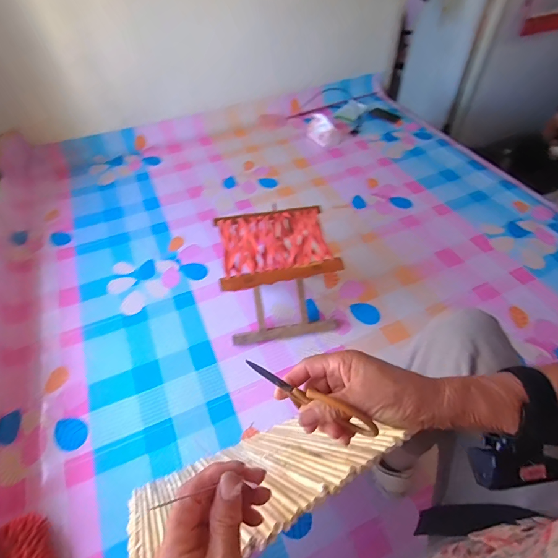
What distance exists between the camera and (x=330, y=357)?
0.319m

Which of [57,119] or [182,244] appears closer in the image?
[182,244]

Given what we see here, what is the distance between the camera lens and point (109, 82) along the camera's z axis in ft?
4.699

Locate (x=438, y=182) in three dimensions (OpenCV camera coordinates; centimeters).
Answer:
(60.4, -36.4, 135.2)

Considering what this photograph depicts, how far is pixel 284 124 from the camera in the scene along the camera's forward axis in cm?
162.2

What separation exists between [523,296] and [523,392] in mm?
846

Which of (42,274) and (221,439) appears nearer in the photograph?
(221,439)

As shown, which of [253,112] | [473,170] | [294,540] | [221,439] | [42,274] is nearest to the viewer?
[294,540]

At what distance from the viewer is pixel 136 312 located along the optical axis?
3.340 feet

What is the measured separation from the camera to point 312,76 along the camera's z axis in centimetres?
181.9

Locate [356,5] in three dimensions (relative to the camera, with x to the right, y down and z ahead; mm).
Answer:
(345, -1227, 1603)

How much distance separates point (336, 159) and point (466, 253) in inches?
25.35

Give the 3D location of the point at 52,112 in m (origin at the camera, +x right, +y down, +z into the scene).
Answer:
(-0.859, -0.629, 1.355)

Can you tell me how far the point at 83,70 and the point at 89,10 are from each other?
7.83 inches

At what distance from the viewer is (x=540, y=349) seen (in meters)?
0.900

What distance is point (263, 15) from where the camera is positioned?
5.044 ft

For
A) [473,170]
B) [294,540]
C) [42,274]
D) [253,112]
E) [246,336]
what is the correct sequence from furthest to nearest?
[253,112]
[473,170]
[42,274]
[246,336]
[294,540]

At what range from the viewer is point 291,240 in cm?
86.8

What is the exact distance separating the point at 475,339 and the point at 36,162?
5.037 feet

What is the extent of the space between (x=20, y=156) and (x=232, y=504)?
150.7cm

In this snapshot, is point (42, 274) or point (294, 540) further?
point (42, 274)

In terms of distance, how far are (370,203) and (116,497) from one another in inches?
44.32

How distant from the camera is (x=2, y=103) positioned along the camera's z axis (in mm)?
1214
